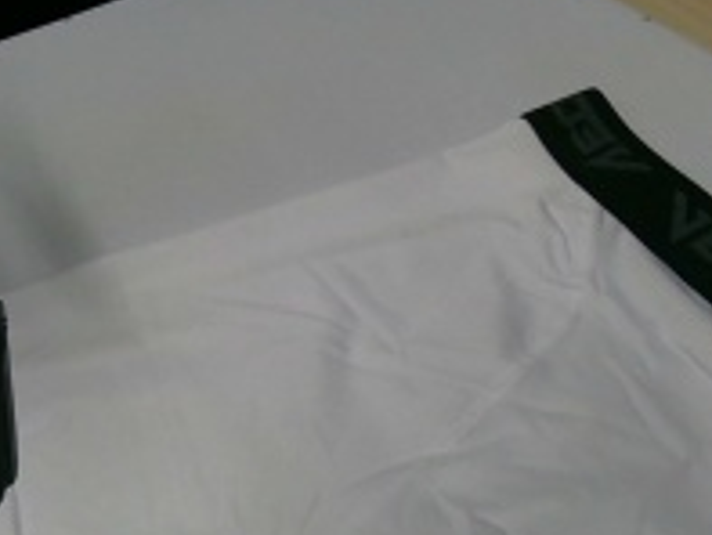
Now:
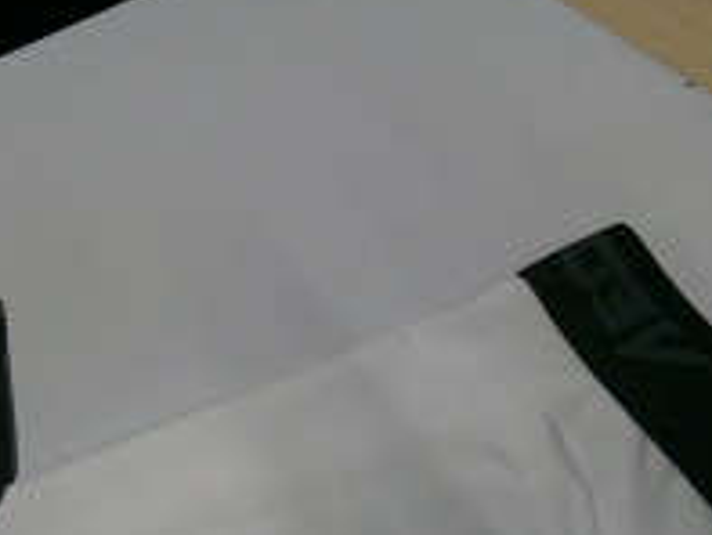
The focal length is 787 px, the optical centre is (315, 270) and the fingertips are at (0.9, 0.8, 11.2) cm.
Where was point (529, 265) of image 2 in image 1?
[529, 112]
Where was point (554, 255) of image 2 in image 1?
[546, 106]
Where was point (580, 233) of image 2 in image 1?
[565, 93]
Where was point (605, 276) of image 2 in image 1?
[579, 119]
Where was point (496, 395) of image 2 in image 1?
[503, 186]
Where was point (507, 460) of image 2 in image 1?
[511, 221]
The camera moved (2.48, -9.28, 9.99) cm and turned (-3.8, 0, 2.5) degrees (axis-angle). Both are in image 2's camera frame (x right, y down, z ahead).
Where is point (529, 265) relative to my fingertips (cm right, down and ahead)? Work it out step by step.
Same point in image 1: (529, 112)
Lens distortion: small
Without the rotation = (529, 112) rotated by (3.8, 0, -2.5) degrees = (524, 47)
Shift in y = 47 - 265 = -218 px
Pixels from centre = 47 - 270 = -223 px
Depth = (focal length · move down - pixels from centre · move ahead) / shift = (787 · (-9.28) - (-223) · 9.99) / (-218) = (-7303.36 - (-2227.77)) / (-218) = -5075.59 / (-218) = 23.3 cm
Right of the camera = (x - centre x) · depth / focal length = (529 - 315) · 23.3 / 787 = 6.3 cm
Down from the camera = (y - centre y) · depth / focal length = (265 - 270) · 23.3 / 787 = -0.1 cm
Offset = (right, down, depth) - fingertips = (6.3, -0.1, 23.3) - (0.9, 0.8, 11.2) = (5.4, -0.9, 12.1) cm
Between the fingers? no
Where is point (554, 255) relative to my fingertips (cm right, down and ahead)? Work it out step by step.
Same point in image 1: (546, 106)
Lens distortion: small
Without the rotation = (546, 106) rotated by (3.8, 0, -2.5) degrees = (541, 41)
Shift in y = 41 - 255 = -214 px
Pixels from centre = 41 - 270 = -229 px
Depth = (focal length · move down - pixels from centre · move ahead) / shift = (787 · (-9.28) - (-229) · 9.99) / (-214) = (-7303.36 - (-2287.71)) / (-214) = -5015.65 / (-214) = 23.4 cm
Right of the camera = (x - centre x) · depth / focal length = (554 - 315) · 23.4 / 787 = 7.1 cm
Down from the camera = (y - centre y) · depth / focal length = (255 - 270) · 23.4 / 787 = -0.4 cm
Offset = (right, down, depth) - fingertips = (7.1, -0.4, 23.4) - (0.9, 0.8, 11.2) = (6.2, -1.2, 12.2) cm
Between the fingers? no
